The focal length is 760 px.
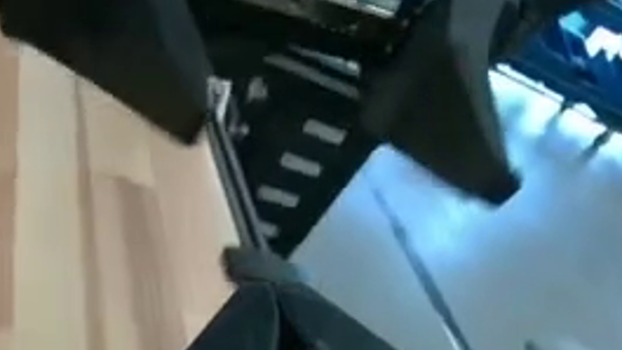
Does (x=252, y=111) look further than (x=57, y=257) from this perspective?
Yes

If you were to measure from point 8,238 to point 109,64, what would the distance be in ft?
0.656

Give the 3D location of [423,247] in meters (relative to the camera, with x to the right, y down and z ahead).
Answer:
(0.379, 0.253, 2.705)

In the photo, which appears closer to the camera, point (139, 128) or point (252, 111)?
point (139, 128)

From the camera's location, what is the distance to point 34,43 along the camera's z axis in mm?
199

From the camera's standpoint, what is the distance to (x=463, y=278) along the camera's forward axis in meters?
2.690

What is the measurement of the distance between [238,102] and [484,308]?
205.3cm

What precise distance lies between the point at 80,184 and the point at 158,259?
6.3 cm

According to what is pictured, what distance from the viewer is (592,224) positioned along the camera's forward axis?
390.2 cm

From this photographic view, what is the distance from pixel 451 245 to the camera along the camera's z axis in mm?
2859

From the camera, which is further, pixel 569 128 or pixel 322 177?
pixel 569 128

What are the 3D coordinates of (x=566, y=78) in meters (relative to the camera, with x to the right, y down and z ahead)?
(1.487, -0.567, 4.724)

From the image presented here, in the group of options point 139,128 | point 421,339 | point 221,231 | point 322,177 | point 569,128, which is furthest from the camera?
point 569,128

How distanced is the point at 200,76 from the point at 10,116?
30.5 centimetres

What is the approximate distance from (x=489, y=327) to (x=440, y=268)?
252 millimetres

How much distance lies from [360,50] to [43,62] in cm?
30.9

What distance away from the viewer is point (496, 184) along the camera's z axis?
20.0 cm

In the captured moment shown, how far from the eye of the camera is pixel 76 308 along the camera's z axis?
1.104ft

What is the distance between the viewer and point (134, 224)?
413 mm

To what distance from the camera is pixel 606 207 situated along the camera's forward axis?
166.97 inches

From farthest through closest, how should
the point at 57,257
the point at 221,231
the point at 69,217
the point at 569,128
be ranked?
the point at 569,128 > the point at 221,231 > the point at 69,217 > the point at 57,257

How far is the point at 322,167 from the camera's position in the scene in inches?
29.94

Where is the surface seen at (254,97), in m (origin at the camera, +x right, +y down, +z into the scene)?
(-0.053, -0.070, 0.694)
